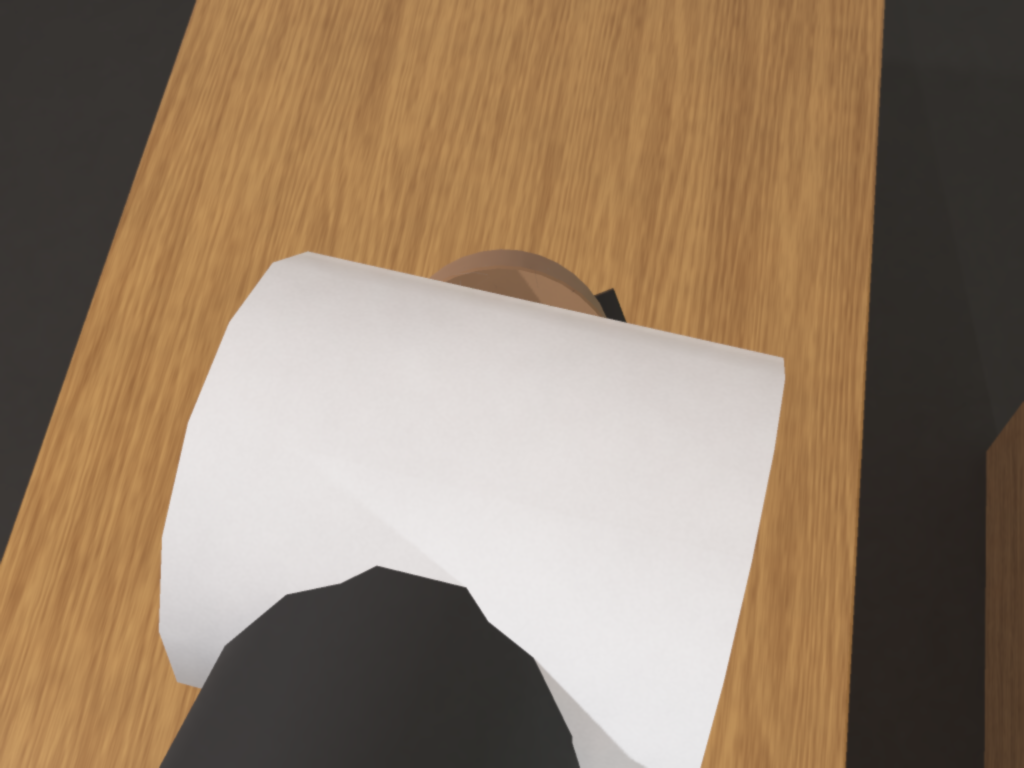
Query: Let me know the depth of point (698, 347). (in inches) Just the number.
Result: 11
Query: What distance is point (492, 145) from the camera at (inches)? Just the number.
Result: 40
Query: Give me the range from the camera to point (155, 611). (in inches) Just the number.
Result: 34
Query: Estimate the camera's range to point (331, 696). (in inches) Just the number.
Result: 9
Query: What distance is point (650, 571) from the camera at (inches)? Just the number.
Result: 9
